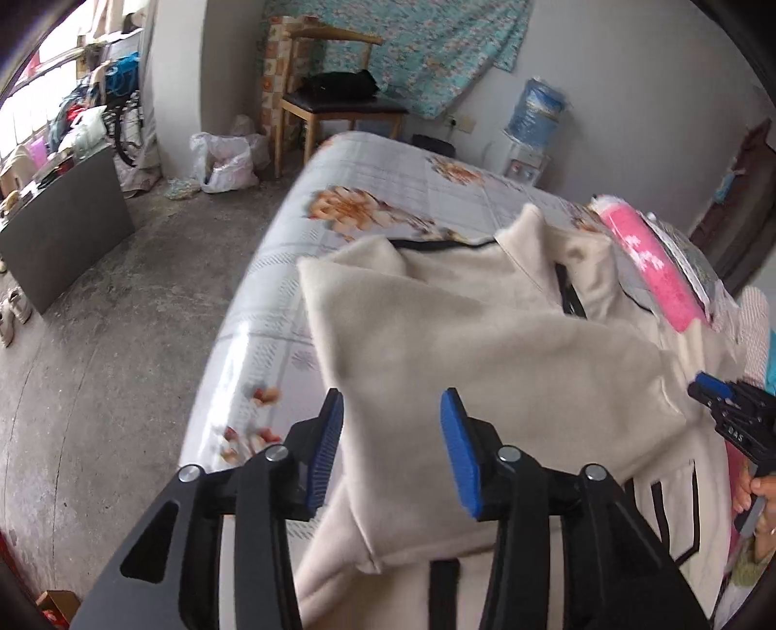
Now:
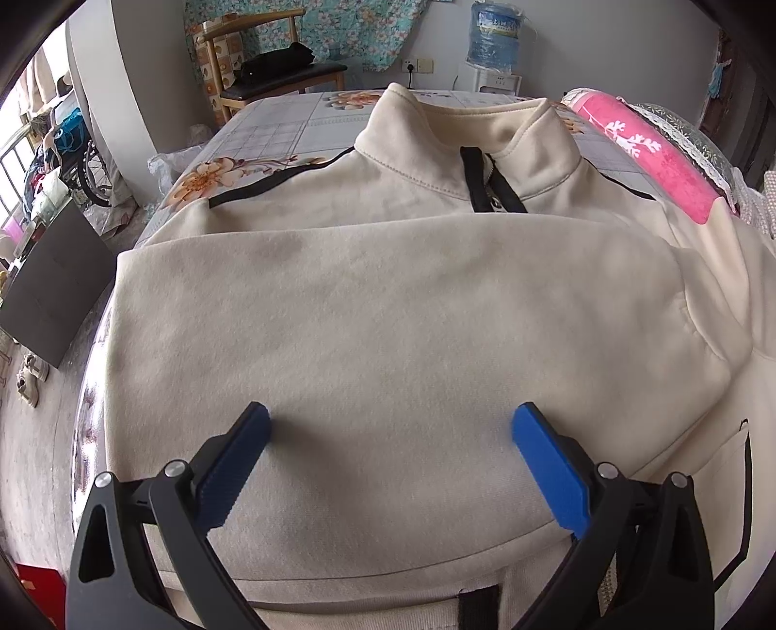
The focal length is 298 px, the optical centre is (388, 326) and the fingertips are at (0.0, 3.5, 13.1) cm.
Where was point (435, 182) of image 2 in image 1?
[546, 288]
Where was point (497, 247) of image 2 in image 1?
[580, 336]
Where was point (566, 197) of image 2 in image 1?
[605, 310]
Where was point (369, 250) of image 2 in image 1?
[525, 325]
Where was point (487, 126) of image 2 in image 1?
[564, 243]
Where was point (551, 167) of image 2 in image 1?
[601, 288]
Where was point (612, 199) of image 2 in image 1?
[627, 312]
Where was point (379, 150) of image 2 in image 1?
[517, 253]
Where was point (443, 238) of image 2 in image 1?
[558, 327]
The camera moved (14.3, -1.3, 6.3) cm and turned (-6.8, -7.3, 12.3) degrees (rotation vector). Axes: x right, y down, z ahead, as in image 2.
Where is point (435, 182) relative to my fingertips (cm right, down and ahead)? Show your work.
In image 1: (546, 288)
Lens distortion: too large to triangulate
Depth ≈ 17.1 cm
Right of the camera ≈ 2.9 cm
Down from the camera ≈ -9.1 cm
From the fingertips = (right, down, depth) - fingertips = (2.9, -9.1, 17.1) - (0.0, 3.5, 13.1) = (2.9, -12.6, 4.0) cm
Between the fingers? no
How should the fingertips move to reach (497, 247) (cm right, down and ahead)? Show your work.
In image 1: (580, 336)
Lens distortion: too large to triangulate
Depth ≈ 14.2 cm
Right of the camera ≈ 5.6 cm
Down from the camera ≈ -4.1 cm
From the fingertips = (right, down, depth) - fingertips = (5.6, -4.1, 14.2) - (0.0, 3.5, 13.1) = (5.6, -7.6, 1.1) cm
Between the fingers? no
